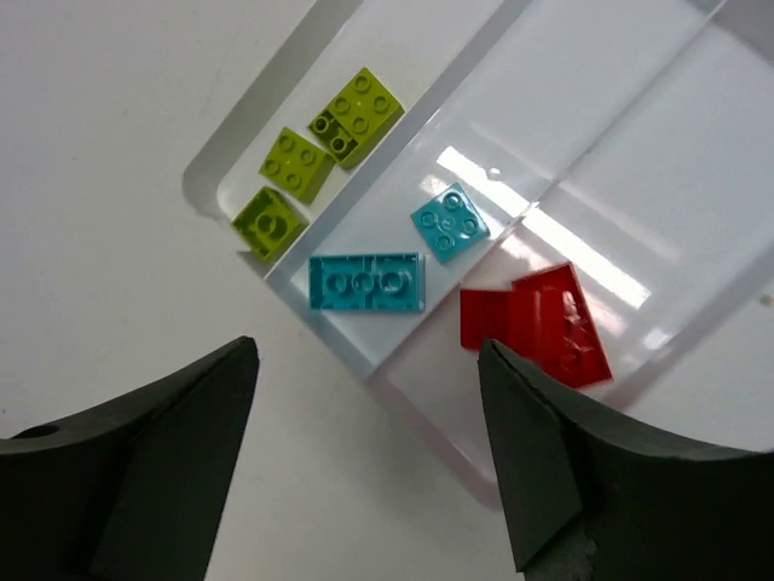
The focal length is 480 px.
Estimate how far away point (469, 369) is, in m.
0.274
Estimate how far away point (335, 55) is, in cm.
28.7
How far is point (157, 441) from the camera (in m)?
0.086
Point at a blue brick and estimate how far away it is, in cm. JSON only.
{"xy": [450, 224], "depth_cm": 25.6}
